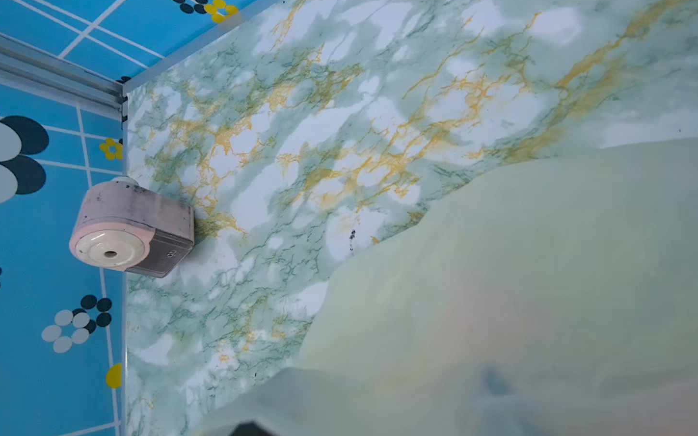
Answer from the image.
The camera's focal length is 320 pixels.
> The surface at <66, 3> closer than 29 centimeters to the lens? Reply YES or NO.
NO.
> camera distance: the surface at <320, 275> less than the surface at <56, 191>? Reply YES or NO.
YES.
> Give the 3D distance separating the surface at <66, 3> and the surface at <228, 390>. (in centimetres)
43.1
> Which would the camera see as farther away: the surface at <196, 219> or the surface at <458, 74>?
surface at <196, 219>
> How far does the surface at <228, 390> lie from the point of view of this shot (centimetres)?
33.8
> If you stretched a string from the surface at <320, 275> straight to the surface at <56, 191>, how long would it be (centimetres)?
40.0
